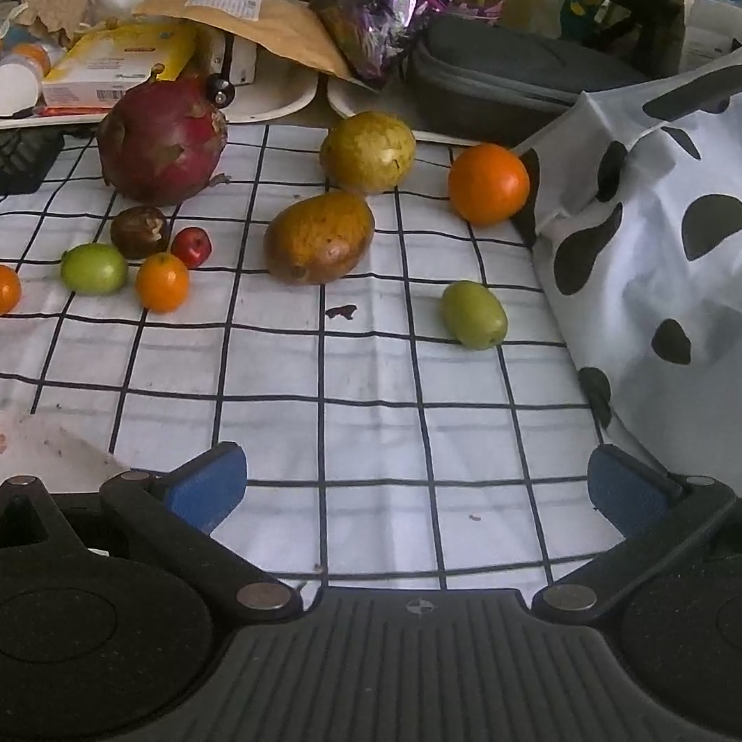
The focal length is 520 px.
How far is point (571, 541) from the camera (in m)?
0.210
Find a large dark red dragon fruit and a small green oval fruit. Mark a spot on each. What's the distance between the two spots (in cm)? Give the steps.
Large dark red dragon fruit: at (160, 143), depth ≈ 24.3 cm
Small green oval fruit: at (473, 312), depth ≈ 25.8 cm
Offset across the image ≈ 18.8 cm
Depth offset = 25.8 - 24.3 = 1.5 cm
Distance = sqrt(offset across the image^2 + depth offset^2) = sqrt(18.8^2 + 1.5^2) = 18.9 cm
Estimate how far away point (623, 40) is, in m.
0.447
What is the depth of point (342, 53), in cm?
38.3
